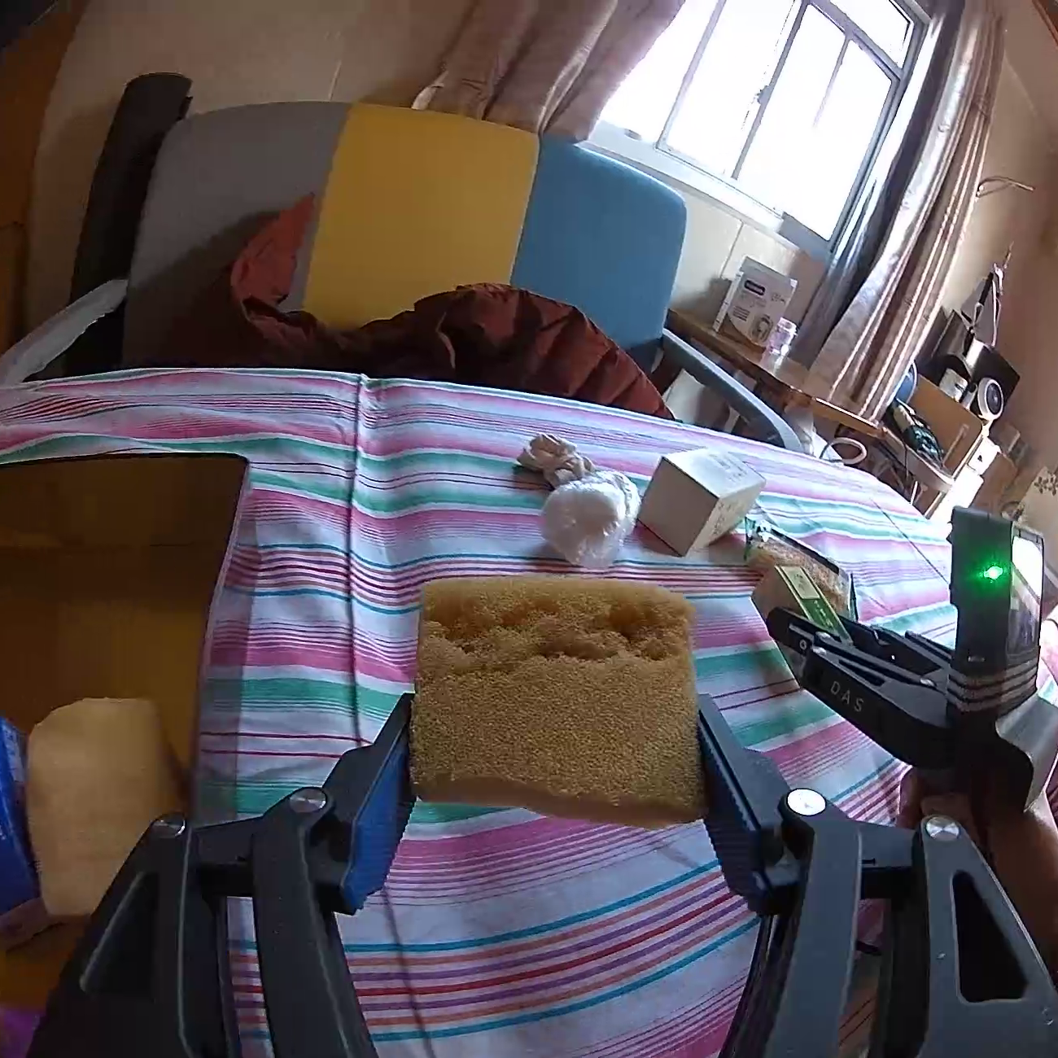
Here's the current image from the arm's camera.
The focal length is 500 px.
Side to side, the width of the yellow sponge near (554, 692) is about 6.2cm.
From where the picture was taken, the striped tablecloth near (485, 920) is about 13.1cm away.
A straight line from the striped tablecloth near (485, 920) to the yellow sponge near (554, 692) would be 9.3cm long.
